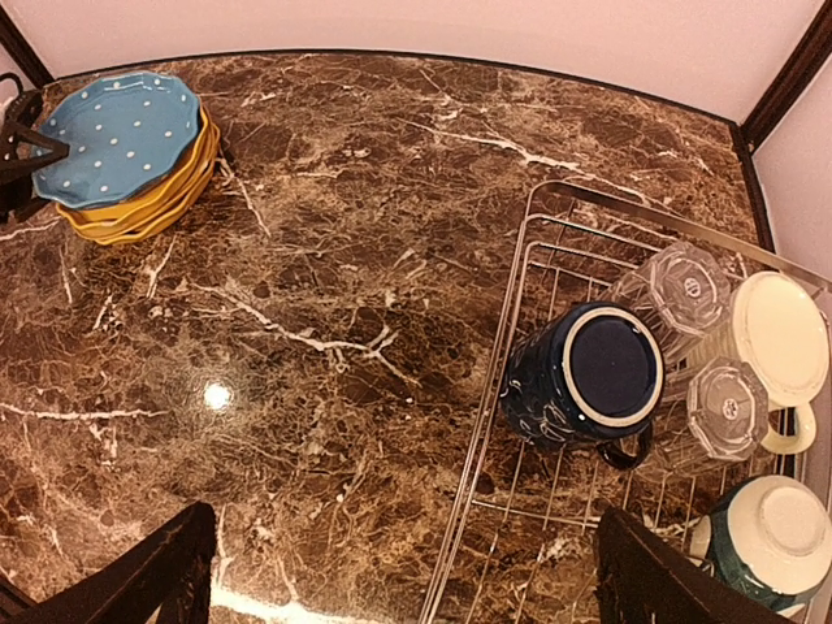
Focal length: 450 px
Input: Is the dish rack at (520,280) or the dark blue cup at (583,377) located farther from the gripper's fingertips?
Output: dish rack
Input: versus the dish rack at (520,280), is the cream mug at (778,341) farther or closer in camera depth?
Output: closer
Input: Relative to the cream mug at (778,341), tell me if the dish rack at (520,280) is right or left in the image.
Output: left
